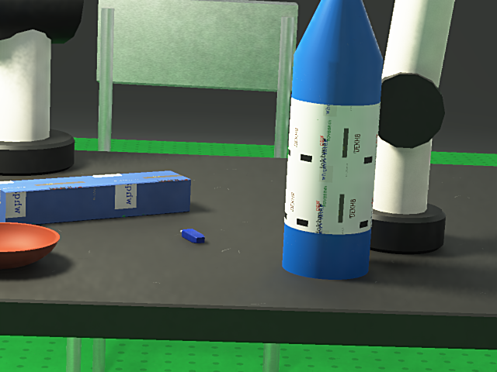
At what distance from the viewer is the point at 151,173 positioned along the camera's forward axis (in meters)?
1.306

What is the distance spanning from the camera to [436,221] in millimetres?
1173

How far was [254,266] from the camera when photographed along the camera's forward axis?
3.620 feet

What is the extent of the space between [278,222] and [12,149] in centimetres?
34.1

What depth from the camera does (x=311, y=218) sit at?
3.505 ft

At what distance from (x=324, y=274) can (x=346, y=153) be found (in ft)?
0.350

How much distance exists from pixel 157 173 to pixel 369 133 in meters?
0.319

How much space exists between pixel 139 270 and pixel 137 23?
1650 millimetres

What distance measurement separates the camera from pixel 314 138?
1.055m

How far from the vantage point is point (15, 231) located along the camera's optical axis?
111.9 cm

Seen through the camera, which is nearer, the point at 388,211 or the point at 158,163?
the point at 388,211

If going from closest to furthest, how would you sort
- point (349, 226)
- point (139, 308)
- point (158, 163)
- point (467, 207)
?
point (139, 308), point (349, 226), point (467, 207), point (158, 163)

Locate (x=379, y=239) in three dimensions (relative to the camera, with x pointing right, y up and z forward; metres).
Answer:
(0.121, -0.050, 1.169)

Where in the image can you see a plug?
(192, 235)

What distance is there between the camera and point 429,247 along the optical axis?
117.5cm

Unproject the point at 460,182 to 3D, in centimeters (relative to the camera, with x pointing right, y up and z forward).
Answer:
(25.5, 0.4, 151.9)

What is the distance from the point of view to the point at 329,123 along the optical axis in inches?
41.27

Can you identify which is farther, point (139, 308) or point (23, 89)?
point (23, 89)
